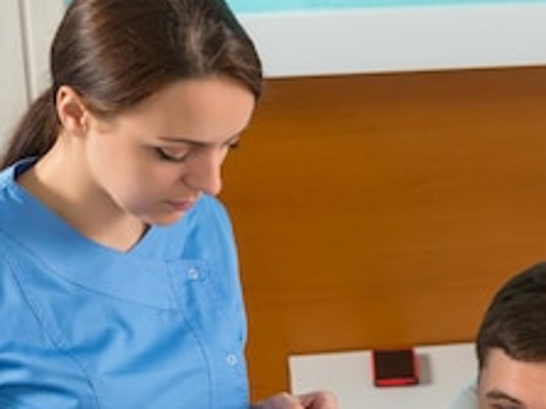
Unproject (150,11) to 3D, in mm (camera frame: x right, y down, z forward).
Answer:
(-121, -193, 1786)

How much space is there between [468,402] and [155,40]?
0.69 metres

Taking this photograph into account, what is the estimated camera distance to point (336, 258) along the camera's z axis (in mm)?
3197

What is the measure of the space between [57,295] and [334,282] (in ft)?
4.45

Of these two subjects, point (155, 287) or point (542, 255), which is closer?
point (155, 287)

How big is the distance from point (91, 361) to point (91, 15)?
371mm

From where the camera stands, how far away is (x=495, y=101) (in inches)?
123

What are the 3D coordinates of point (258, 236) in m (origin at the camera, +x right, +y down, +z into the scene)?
(-0.03, 0.06, 3.17)

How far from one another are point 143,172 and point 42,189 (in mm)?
174

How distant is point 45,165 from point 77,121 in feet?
0.41

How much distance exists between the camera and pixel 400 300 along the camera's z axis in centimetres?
323

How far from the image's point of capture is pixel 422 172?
124 inches

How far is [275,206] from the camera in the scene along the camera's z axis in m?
3.16

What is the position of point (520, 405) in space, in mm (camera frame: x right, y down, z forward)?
(293, 239, 2054)

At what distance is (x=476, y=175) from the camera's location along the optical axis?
10.4ft

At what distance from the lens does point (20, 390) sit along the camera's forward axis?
1.88m

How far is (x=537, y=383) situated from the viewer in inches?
80.2

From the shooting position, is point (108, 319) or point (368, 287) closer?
point (108, 319)

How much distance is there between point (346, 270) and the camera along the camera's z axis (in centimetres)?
320

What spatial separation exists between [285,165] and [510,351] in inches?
44.7
